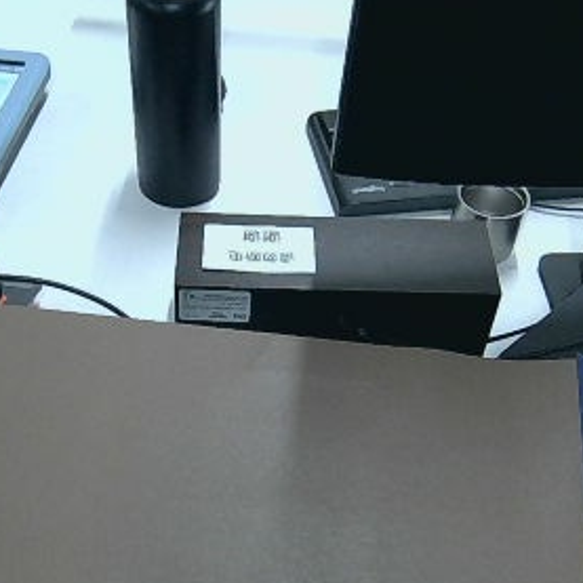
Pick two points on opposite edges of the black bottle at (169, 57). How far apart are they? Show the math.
Real size ≈ 6.5 cm
Endpoints: (131, 57), (217, 57)
Size in the image = 217 - 131 = 86 px
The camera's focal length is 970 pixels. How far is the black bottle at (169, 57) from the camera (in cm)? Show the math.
Depth = focal length * real size / size in the image = 970 * 6.5 / 86 = 73.3 cm
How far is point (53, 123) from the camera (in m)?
0.891
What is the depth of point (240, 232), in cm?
70.2
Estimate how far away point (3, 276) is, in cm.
71.2
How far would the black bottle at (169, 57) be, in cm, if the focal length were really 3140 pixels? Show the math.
Depth = focal length * real size / size in the image = 3140 * 6.5 / 86 = 237.3 cm
